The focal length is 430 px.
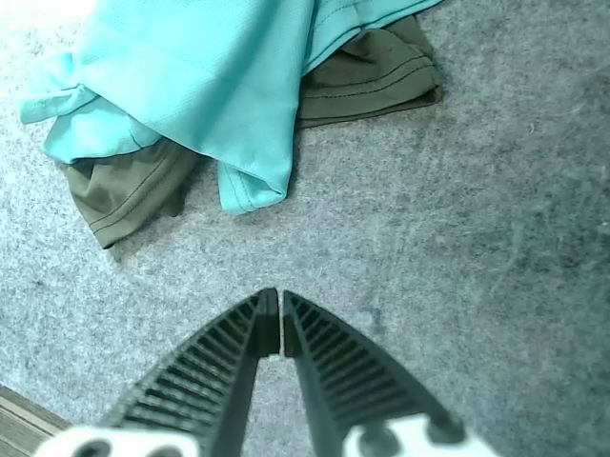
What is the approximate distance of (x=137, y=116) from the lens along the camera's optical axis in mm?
225

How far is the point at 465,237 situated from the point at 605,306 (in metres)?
0.07

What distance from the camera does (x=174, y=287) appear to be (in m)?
0.27

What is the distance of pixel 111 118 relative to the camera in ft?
0.79

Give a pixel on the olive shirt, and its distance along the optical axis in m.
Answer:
(371, 66), 0.232 m

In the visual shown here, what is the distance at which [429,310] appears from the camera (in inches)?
9.01

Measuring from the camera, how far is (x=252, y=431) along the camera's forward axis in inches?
10.01

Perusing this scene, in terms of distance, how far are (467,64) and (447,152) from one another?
4.8 cm

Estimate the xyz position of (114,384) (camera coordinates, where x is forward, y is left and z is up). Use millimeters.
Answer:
(278, 121, -100)

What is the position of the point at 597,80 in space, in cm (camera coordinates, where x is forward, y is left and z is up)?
(21.3, -14.6, 7.4)

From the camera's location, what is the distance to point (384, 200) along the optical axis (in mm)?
238

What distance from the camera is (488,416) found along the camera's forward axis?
21.8 cm

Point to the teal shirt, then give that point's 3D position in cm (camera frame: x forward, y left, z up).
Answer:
[199,86], at (22.1, 5.3, 7.3)

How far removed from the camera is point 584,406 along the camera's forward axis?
0.21 metres

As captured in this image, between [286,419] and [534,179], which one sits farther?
[286,419]

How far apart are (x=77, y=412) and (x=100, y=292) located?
3.17 inches

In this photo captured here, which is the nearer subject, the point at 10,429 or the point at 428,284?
the point at 428,284

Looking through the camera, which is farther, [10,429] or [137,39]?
[10,429]

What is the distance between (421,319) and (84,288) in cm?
21.7
